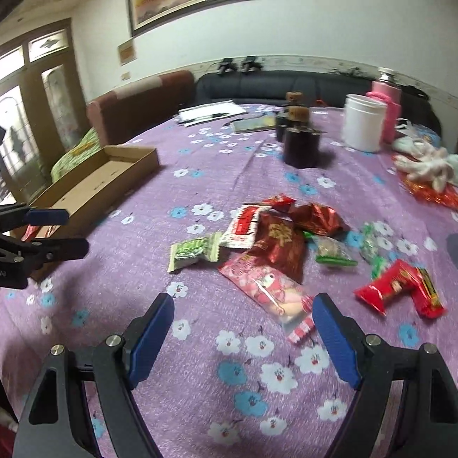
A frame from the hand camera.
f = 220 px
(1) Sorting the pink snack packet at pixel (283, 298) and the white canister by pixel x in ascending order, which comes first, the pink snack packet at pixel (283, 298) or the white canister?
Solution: The pink snack packet.
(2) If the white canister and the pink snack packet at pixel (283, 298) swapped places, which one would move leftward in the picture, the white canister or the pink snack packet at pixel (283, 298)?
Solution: The white canister.
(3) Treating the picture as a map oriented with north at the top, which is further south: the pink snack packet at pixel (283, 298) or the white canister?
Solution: The pink snack packet.
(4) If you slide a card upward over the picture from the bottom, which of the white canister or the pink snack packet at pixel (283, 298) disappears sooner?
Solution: The pink snack packet.
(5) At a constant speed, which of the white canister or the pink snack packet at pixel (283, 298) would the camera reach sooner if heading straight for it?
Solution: The pink snack packet.
